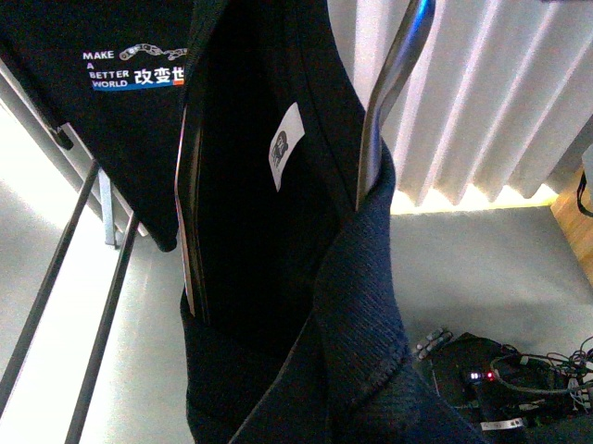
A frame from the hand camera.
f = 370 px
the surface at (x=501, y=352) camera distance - 109.0 cm
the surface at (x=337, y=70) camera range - 10.5 cm
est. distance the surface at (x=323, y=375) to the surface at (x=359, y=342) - 0.9 cm
